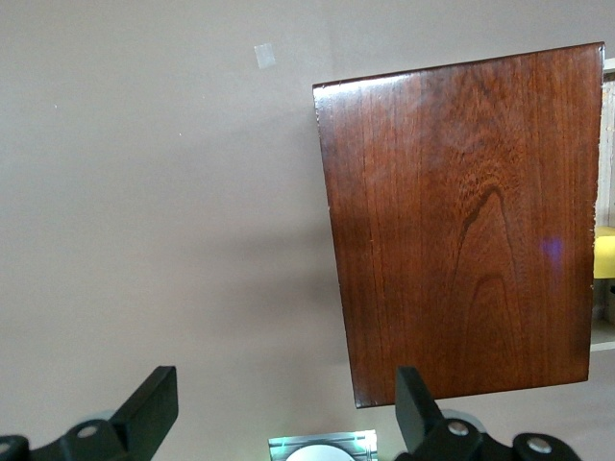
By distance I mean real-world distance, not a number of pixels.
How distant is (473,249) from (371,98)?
17.6 centimetres

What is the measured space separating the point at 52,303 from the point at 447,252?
626 millimetres

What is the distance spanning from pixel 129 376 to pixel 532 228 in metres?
0.658

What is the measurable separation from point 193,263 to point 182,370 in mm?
199

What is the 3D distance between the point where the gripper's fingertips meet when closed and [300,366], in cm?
50.1

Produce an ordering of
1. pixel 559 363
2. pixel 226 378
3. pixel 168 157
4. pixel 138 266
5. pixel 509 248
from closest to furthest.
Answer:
pixel 509 248 → pixel 559 363 → pixel 168 157 → pixel 138 266 → pixel 226 378

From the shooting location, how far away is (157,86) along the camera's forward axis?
52.8cm

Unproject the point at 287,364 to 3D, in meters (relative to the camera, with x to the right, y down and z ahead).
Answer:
(-0.039, 0.223, 0.637)

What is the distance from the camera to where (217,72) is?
52.3 centimetres

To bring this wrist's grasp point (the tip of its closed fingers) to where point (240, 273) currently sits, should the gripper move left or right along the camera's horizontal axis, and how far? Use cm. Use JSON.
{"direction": "left", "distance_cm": 10.1}

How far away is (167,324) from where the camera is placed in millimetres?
622

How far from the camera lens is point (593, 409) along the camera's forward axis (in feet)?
2.132

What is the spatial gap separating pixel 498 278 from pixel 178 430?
61.3cm

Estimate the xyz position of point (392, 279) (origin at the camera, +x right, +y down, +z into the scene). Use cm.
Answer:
(8.2, 4.6, 37.5)

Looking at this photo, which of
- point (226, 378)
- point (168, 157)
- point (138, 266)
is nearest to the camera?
point (168, 157)

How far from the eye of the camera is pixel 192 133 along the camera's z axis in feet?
1.785

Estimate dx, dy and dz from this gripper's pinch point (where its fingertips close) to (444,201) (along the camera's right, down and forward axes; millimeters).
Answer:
(138, -94, 190)

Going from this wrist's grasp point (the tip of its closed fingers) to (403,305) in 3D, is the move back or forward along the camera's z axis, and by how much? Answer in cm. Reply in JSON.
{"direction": "forward", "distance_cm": 21.7}

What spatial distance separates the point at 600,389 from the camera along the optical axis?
2.099ft

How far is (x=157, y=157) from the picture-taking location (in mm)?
554

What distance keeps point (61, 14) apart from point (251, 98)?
0.278 meters

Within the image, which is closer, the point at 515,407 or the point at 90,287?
the point at 90,287

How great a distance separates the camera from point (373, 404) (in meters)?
0.413

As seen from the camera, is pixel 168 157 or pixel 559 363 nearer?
pixel 559 363

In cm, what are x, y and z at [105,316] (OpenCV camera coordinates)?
(-34.4, 13.7, 62.0)

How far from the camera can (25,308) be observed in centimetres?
61.9
